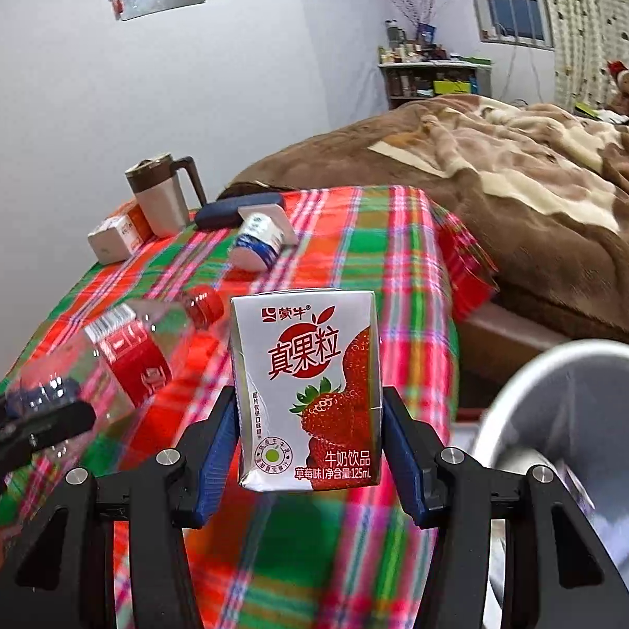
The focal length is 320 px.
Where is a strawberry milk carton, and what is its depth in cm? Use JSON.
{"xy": [305, 349], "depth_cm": 10.5}
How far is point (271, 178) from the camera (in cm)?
58.7
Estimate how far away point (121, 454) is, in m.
0.215
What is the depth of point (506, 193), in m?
0.471
